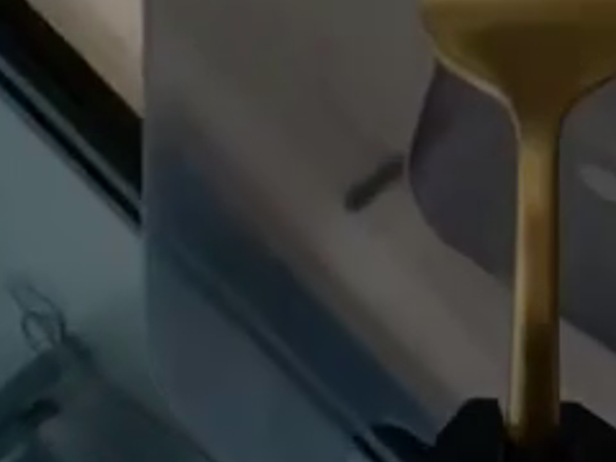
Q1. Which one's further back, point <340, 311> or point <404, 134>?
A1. point <340, 311>

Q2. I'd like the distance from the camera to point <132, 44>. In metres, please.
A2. 0.255 meters

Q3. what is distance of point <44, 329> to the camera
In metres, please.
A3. 2.549 meters

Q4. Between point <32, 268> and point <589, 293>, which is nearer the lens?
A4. point <589, 293>

